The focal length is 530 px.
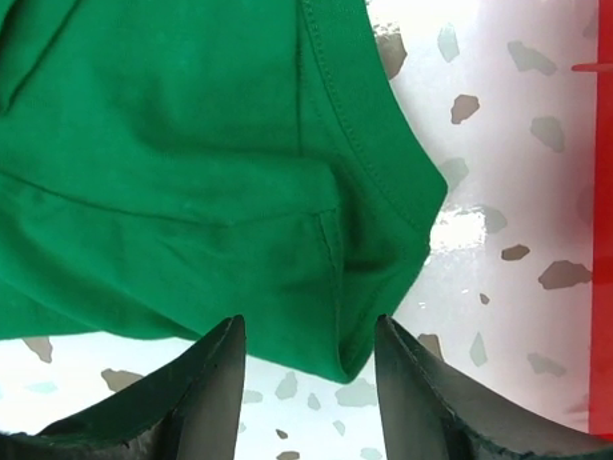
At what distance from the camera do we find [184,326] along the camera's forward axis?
187 mm

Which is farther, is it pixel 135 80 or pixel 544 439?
pixel 135 80

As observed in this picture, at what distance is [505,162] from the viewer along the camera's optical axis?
189 mm

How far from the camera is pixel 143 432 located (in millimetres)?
67

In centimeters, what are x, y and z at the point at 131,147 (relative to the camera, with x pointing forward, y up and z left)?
(18.0, 2.8, 5.9)

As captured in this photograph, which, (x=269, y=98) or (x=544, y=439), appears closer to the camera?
(x=544, y=439)

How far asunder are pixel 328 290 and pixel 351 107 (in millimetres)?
63

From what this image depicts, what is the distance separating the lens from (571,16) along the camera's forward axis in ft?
0.575

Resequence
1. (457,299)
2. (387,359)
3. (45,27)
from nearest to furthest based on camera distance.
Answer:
(387,359)
(45,27)
(457,299)

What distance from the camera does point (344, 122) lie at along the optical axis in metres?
0.182

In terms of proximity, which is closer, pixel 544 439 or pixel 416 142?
pixel 544 439

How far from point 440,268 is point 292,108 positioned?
0.267ft

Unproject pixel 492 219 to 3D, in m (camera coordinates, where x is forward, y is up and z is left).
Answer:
(0.195, 0.004, -0.069)

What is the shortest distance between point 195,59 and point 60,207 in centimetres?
7.0

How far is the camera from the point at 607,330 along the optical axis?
177 mm

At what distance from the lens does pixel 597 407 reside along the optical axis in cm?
19.1

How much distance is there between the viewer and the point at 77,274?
0.619 ft

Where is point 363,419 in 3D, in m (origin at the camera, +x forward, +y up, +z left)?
(0.220, -0.081, -0.024)

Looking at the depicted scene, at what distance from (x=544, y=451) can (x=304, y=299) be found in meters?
0.126

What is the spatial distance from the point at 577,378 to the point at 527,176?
0.294 feet

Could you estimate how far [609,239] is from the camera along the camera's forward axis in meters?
0.170

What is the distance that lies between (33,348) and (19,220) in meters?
0.062

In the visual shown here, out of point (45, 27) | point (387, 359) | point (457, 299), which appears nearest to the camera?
point (387, 359)
